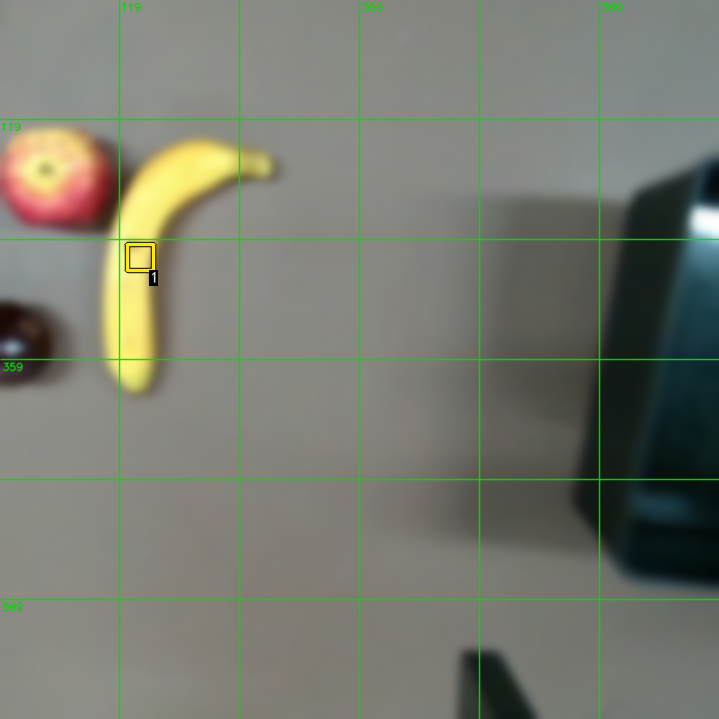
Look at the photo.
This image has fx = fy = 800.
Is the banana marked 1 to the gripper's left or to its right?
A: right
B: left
B

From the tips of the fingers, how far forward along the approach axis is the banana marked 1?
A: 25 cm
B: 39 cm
B

